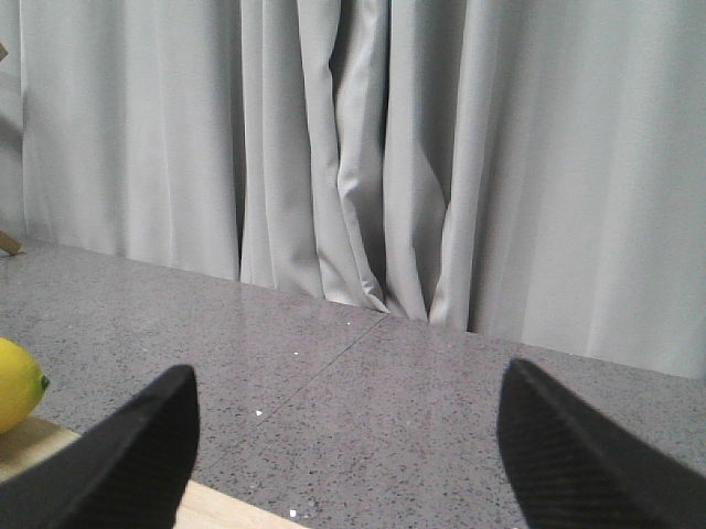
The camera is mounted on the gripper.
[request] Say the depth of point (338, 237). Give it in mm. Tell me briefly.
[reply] Measured from the camera, point (338, 237) is 583 millimetres away.
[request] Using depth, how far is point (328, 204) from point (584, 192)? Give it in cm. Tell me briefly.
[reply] As the crow flies, point (328, 204) to point (584, 192) is 25.0 centimetres.
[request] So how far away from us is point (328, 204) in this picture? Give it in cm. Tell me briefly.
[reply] The camera is separated from point (328, 204) by 57.3 centimetres.
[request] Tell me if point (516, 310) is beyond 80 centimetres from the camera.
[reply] no
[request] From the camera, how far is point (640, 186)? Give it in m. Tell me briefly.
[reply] The range from the camera to point (640, 186) is 0.460 metres.
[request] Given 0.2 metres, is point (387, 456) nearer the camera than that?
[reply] no
